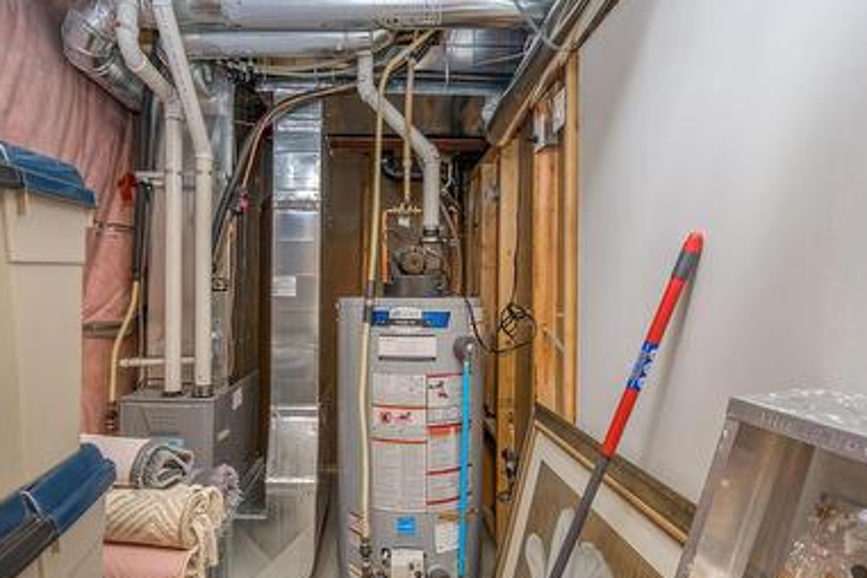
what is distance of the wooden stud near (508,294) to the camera 2.73 metres
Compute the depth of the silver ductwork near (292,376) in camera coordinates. 2.63 metres
